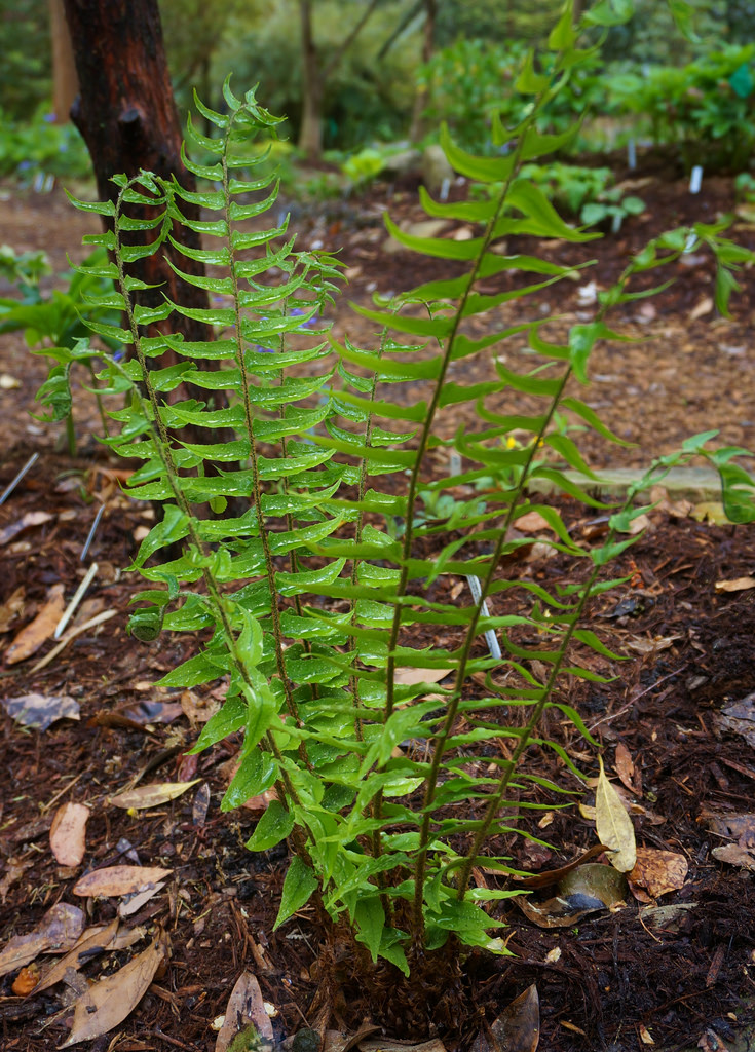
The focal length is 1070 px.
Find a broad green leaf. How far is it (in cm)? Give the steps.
Pixel: (296, 890)
Edge pixels: (274, 930), (306, 864)
Apparent size = sqrt((306 - 274)^2 + (930 - 864)^2) = 73 px
Actual size ≈ 4.4 cm
Distance from the camera = focal length * actual size / apparent size = 1070 * 4.4 / 73 = 64.5 cm
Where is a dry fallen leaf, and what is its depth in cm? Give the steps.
Pixel: (116, 994)
Edge pixels: (62, 1048), (167, 941)
Apparent size = sqrt((167 - 62)^2 + (1048 - 941)^2) = 150 px
Actual size ≈ 9.7 cm
Distance from the camera = focal length * actual size / apparent size = 1070 * 9.7 / 150 = 69.2 cm
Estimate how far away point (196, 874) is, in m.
0.769
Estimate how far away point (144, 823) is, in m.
0.815
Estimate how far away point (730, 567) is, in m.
0.918
